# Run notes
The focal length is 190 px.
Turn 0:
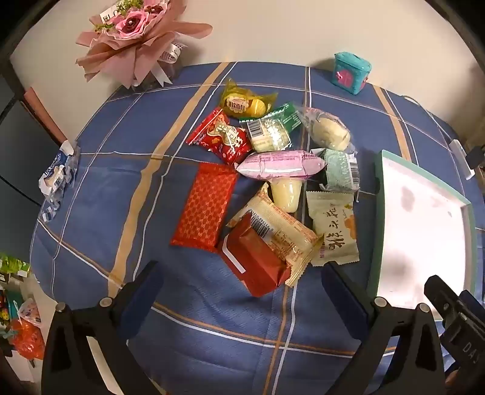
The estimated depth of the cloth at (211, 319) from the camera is 6.9 inches.
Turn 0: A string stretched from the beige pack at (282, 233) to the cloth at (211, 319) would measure 4.7 inches.
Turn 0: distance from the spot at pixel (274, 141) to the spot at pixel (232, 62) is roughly 14.9 inches
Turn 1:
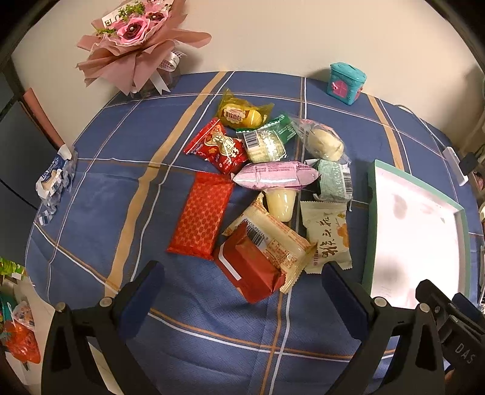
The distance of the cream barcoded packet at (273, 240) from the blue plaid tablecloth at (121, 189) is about 10.2 inches.
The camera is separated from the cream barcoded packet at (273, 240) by 7.1 inches.
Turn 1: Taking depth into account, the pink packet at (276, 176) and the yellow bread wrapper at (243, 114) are 5.3 inches apart.
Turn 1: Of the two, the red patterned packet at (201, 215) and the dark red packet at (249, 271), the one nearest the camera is the dark red packet.
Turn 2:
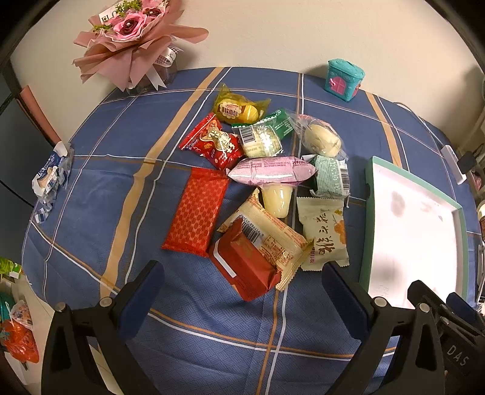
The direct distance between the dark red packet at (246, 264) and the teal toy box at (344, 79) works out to 16.6 inches.
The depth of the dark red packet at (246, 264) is 6.4 inches.
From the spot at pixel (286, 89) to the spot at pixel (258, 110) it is 6.0 inches.
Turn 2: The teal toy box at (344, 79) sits 11.4 inches from the camera.
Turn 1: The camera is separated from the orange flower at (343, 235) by 7.6 inches.
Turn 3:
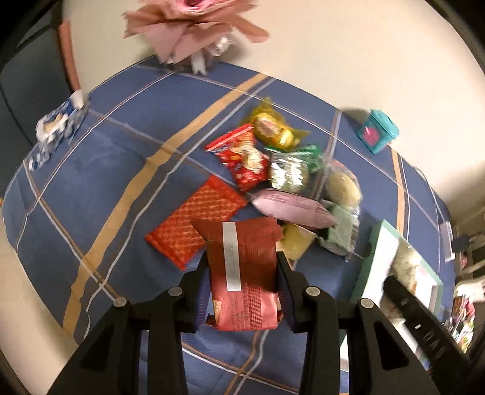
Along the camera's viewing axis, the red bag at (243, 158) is 9.2 inches out.
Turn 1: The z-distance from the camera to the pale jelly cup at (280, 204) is 8.3 inches.
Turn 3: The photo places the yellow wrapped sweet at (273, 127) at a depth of 10.1 inches.
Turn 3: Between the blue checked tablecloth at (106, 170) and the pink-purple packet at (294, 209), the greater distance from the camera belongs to the blue checked tablecloth.
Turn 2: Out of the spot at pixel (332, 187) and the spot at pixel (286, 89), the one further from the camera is the spot at pixel (286, 89).
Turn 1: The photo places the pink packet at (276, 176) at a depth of 7.9 inches.
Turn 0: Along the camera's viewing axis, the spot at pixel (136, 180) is 10.3 inches out.
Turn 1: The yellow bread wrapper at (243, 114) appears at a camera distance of 10.4 inches.
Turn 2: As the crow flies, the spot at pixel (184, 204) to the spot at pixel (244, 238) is 3.8 inches.
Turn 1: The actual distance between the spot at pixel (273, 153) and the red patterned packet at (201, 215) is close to 4.9 inches.
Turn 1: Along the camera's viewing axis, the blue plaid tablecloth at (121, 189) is 10.5 inches out.
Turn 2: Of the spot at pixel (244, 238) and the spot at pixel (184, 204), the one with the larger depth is the spot at pixel (184, 204).
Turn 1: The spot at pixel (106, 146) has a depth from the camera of 13.0 inches.
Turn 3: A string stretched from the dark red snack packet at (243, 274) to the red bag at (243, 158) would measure 6.6 inches.
